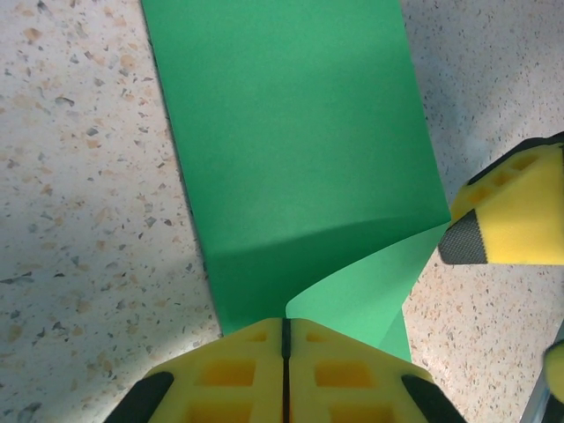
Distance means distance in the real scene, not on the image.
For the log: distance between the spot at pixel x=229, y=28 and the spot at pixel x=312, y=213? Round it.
about 0.07 m
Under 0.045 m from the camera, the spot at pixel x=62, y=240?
no
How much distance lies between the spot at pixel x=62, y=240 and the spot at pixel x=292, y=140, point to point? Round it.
about 0.08 m
